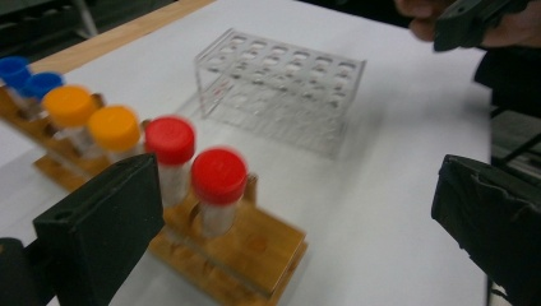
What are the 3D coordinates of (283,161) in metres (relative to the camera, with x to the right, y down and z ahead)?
(0.014, 0.008, 0.282)

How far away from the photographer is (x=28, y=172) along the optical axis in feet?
0.834

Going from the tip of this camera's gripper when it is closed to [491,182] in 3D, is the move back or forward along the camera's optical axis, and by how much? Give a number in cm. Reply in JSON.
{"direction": "back", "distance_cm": 4.5}

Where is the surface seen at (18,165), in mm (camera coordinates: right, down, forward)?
(-237, 11, 259)

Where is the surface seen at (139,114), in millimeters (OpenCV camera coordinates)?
(-149, -45, 315)

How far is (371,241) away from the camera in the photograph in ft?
0.746

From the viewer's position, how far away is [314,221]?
0.781 ft

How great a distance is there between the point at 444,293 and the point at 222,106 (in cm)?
26.1

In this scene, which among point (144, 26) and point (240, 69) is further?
point (144, 26)

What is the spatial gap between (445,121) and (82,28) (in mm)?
2044

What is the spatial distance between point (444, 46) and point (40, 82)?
0.735ft

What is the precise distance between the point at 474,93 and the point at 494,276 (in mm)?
401

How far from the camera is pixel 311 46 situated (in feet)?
1.460

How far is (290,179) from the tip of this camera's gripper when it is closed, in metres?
0.154

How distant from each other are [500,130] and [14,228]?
169.1cm

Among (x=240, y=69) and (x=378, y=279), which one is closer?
(x=378, y=279)

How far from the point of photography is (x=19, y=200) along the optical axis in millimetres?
234

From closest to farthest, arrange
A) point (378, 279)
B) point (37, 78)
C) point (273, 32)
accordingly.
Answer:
1. point (37, 78)
2. point (378, 279)
3. point (273, 32)

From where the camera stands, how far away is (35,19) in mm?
1741

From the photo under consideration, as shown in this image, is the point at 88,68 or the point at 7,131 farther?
the point at 88,68

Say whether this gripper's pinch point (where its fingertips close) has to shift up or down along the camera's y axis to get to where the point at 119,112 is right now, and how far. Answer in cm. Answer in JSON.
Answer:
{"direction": "up", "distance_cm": 2.6}

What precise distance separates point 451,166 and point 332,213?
172 mm

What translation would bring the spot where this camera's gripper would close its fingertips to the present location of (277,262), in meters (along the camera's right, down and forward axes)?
(-0.006, 0.042, 0.014)

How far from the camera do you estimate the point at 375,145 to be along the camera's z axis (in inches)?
11.90

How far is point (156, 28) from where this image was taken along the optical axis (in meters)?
0.499

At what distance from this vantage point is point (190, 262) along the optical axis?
0.194m

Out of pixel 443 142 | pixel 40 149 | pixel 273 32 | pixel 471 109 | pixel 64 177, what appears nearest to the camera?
pixel 64 177
